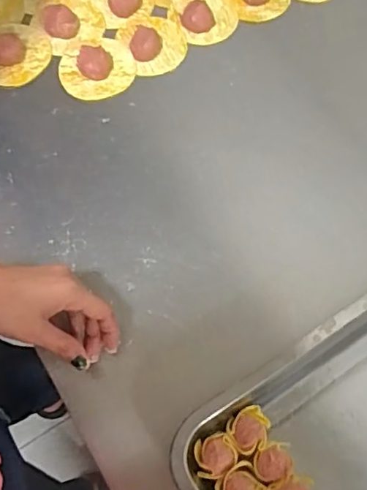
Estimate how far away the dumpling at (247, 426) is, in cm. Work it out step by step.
Opposite edges: (233, 442), (268, 418)
Actual size ≈ 3.6 cm
Apparent size = √((268 − 233)² + (442 − 418)²) = 42 px
Focal length ≈ 530 px
Depth = focal length × actual size / apparent size = 530 × 3.6 / 42 = 45.4 cm
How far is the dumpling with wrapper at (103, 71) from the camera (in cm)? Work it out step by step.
Opposite edges: (57, 69), (136, 69)
Actual size ≈ 8.9 cm
Apparent size = 136 − 57 = 79 px
Depth = focal length × actual size / apparent size = 530 × 8.9 / 79 = 59.7 cm
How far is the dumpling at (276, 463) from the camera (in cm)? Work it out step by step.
Opposite edges: (273, 442), (273, 482)
Actual size ≈ 3.4 cm
Apparent size = 482 − 442 = 40 px
Depth = focal length × actual size / apparent size = 530 × 3.4 / 40 = 45.0 cm
